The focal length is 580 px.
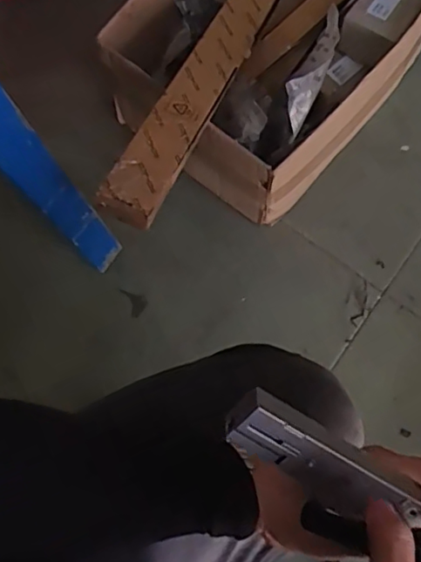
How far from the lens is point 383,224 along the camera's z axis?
862 millimetres

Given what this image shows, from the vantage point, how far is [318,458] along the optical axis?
361 millimetres

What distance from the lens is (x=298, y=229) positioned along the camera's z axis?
872mm

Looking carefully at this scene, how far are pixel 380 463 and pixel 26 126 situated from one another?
1.385 feet

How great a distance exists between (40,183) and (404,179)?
0.550 meters

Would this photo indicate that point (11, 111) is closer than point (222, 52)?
Yes

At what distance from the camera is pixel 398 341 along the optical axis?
2.723 ft

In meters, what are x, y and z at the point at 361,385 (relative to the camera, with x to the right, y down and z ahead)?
(0.212, 0.145, 0.826)

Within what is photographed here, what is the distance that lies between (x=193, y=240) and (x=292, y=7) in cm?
38.2

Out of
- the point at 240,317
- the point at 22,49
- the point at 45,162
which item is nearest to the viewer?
the point at 45,162

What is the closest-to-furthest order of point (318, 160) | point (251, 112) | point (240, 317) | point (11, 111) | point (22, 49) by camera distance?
point (11, 111)
point (251, 112)
point (318, 160)
point (240, 317)
point (22, 49)

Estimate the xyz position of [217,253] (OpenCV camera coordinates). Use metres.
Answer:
(0.011, -0.043, 0.878)

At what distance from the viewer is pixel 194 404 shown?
464 millimetres

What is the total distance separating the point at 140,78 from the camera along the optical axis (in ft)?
2.588

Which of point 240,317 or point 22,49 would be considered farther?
point 22,49

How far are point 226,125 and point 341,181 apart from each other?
0.242 metres

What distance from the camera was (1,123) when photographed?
52.2 cm

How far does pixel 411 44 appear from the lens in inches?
29.66

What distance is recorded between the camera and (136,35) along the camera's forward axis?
0.844 m

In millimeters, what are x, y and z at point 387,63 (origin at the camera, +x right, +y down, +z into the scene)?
(234, -288, 732)

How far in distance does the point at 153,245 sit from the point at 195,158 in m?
0.160

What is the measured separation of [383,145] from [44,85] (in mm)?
534

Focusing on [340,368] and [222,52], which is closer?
[222,52]
